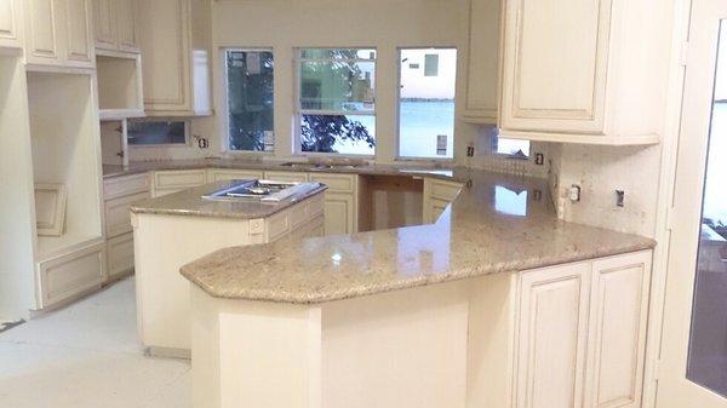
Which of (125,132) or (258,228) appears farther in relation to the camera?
(125,132)

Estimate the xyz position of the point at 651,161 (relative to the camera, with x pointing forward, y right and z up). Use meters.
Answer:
(2.83, 1.27, 0.19)

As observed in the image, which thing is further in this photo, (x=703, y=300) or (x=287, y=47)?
(x=287, y=47)

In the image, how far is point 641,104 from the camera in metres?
2.71

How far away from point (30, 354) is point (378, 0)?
13.9ft

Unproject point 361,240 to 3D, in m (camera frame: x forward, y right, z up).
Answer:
(2.78, -0.01, -0.16)

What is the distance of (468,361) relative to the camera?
2.80 meters

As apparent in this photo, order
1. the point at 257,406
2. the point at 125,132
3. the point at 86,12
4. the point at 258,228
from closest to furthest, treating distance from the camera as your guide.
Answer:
the point at 257,406, the point at 258,228, the point at 86,12, the point at 125,132

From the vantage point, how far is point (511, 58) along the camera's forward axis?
2.98 m

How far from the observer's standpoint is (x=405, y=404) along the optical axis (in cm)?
268

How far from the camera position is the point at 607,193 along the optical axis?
3.05 m

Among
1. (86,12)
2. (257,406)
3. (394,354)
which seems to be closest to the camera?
(257,406)

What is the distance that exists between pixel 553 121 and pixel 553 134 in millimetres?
59

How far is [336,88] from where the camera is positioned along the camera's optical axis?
6.48m

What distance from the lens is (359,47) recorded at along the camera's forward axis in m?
6.22

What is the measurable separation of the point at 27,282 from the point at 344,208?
2.68 meters

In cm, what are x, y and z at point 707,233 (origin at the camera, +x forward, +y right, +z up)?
(269, 144, -12)

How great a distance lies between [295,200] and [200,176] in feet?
7.44

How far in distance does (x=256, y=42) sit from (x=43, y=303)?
3309 millimetres

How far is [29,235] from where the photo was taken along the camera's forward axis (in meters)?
4.17

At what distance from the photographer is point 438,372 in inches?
108

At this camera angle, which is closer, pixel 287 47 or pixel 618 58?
pixel 618 58

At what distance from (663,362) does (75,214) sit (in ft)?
13.5
